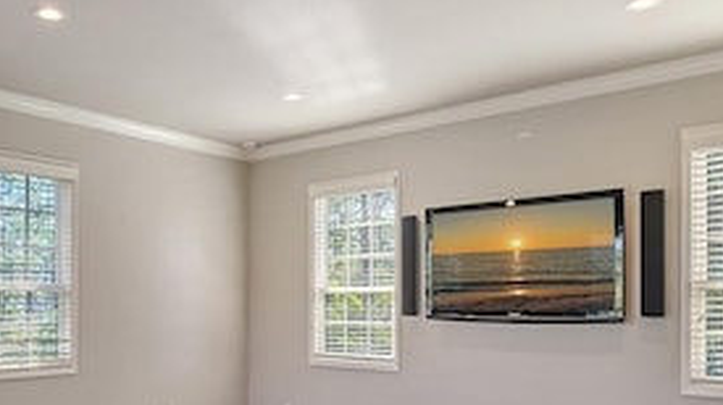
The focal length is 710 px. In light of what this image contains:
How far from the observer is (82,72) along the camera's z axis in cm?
501

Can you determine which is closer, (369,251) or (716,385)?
(716,385)

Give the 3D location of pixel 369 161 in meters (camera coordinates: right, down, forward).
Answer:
(0.04, -0.34, 6.71)

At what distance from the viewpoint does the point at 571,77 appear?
18.0 feet

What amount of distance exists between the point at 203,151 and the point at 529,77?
10.7 feet

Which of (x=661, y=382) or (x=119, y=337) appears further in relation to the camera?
(x=119, y=337)

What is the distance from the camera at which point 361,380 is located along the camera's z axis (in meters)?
6.47

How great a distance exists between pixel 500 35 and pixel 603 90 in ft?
4.13

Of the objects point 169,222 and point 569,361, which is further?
point 169,222

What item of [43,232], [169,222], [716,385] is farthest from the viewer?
[169,222]

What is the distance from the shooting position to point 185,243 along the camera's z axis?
680 cm

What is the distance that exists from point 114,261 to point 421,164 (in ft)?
9.31

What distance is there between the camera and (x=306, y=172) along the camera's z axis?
7.15 meters

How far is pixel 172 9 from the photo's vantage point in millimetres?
4010

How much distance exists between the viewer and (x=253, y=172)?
7.56 meters

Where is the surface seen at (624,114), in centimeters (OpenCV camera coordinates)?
(182, -58, 539)

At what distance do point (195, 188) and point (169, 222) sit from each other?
0.49 meters

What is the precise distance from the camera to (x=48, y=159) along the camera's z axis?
5.69 m

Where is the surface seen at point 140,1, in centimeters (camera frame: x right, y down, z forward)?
(-121, -106, 390)

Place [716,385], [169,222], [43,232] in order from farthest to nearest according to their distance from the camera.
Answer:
[169,222] → [43,232] → [716,385]

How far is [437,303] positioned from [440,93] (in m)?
1.71

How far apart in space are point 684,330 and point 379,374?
255cm

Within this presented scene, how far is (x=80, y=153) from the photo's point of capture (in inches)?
234
